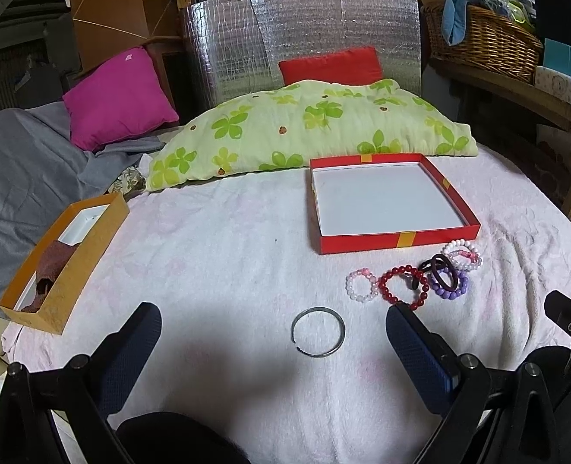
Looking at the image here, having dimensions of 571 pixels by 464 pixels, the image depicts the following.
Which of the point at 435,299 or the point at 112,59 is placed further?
the point at 112,59

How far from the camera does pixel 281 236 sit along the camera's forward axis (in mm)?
424

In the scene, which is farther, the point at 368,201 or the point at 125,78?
the point at 125,78

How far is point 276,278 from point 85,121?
2.678ft

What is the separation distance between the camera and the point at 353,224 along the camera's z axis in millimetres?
415

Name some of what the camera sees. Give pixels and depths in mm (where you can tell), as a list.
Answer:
- pale pink towel (229, 244): 421 mm
- red tray (391, 203): 446 mm
- silver bangle (318, 333)
- purple bead bracelet (451, 295)
- orange box (65, 261): 364 mm

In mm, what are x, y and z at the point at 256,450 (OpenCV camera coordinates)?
(-25, 216, 194)

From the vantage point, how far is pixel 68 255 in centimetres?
38.0

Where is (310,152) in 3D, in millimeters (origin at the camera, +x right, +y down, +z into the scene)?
(58, -180, 580)

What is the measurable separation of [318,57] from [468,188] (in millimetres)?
807

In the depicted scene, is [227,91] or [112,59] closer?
[112,59]

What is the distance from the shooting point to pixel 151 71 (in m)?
0.732

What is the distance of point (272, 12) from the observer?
0.809 meters

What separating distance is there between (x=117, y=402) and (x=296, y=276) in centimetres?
30.4

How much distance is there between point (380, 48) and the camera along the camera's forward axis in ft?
2.872

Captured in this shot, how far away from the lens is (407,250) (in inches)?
14.18

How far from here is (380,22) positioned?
2.596 ft

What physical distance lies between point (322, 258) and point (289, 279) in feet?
0.193
